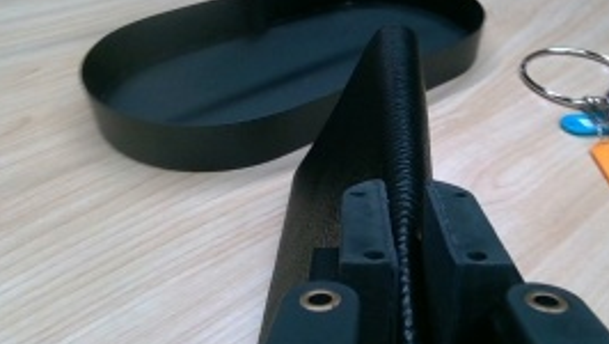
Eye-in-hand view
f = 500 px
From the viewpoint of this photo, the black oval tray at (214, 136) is 0.264 metres away.
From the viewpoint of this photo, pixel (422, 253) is 0.098 metres away.
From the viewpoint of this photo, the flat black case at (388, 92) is 0.167 metres away.
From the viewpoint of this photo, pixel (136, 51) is 0.357 metres away.
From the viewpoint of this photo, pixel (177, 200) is 0.261 metres away.
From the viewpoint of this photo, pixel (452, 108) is 0.324 metres away.
